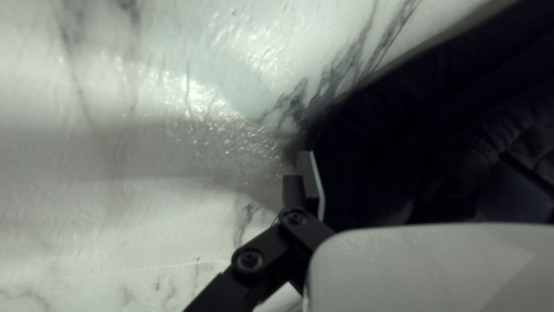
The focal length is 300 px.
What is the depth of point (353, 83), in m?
0.170
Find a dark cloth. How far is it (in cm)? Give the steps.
Pixel: (414, 140)
Opposite edges: (417, 57), (473, 193)
Apparent size = √((473 - 417)² + (193 - 57)²) = 147 px
Real size ≈ 7.9 cm
Depth = focal length × real size / apparent size = 300 × 7.9 / 147 = 16.1 cm
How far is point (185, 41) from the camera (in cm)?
12.2
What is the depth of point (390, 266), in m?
0.070
